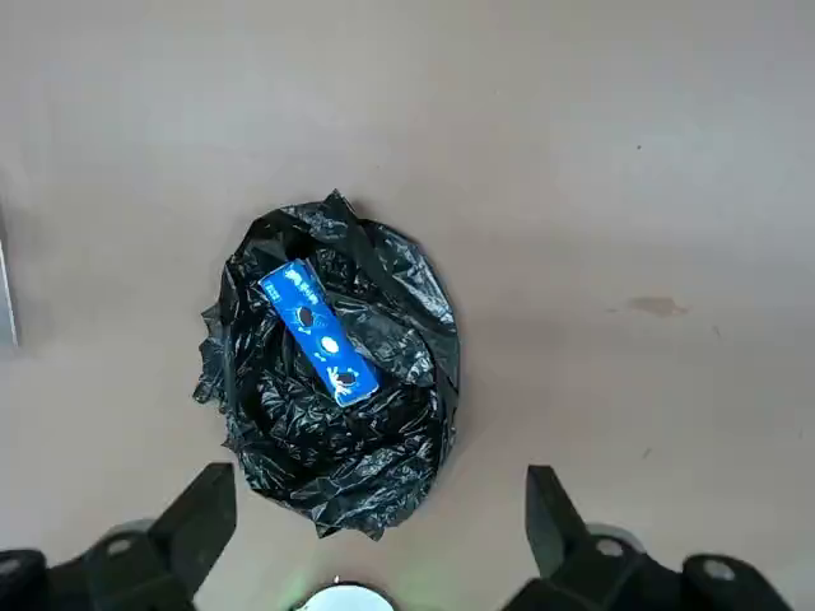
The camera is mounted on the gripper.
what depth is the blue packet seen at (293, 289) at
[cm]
54
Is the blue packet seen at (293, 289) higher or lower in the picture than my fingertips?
higher
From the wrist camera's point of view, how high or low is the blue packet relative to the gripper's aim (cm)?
up by 3
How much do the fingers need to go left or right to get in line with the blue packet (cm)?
left by 13
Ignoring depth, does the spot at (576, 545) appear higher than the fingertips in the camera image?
no
